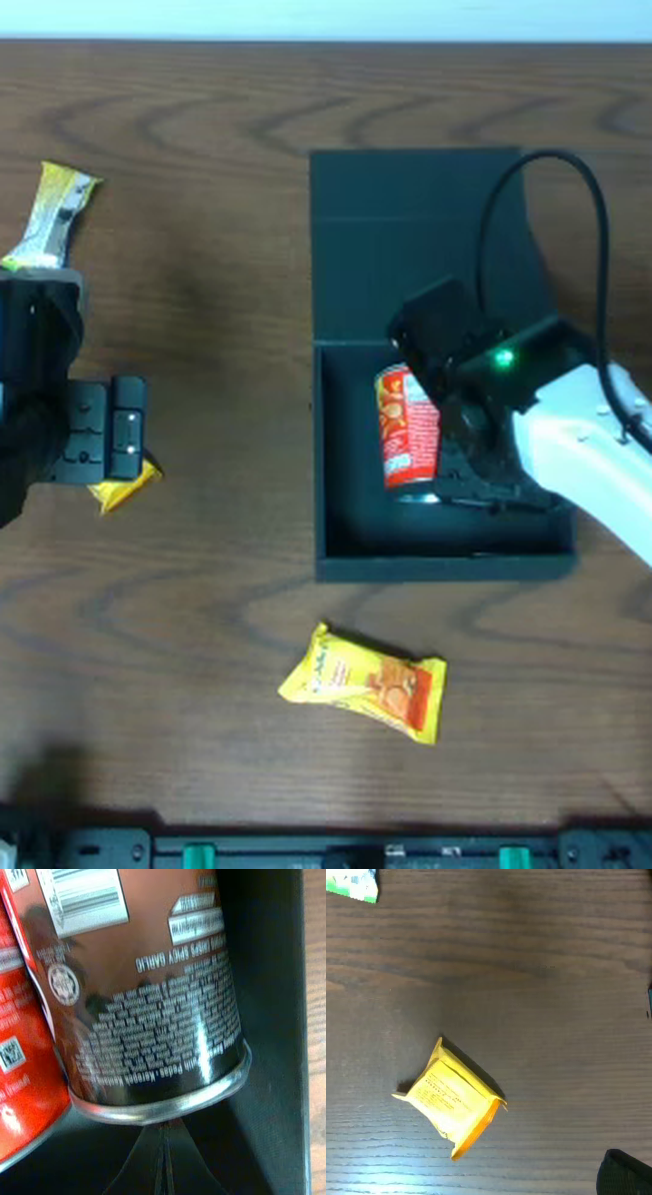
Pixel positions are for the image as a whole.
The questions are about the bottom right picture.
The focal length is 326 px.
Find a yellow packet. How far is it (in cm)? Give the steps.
Position in the image: (451, 1098)
Opposite edges: (422, 1074), (481, 1132)
Size in pixels = √((481 - 422)² + (1132 - 1074)²) = 83 px
Real size ≈ 6.2 cm
Depth = focal length × real size / size in pixels = 326 × 6.2 / 83 = 24.4 cm
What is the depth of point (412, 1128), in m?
0.27
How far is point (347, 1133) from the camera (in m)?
0.27
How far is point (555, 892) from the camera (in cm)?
28.3
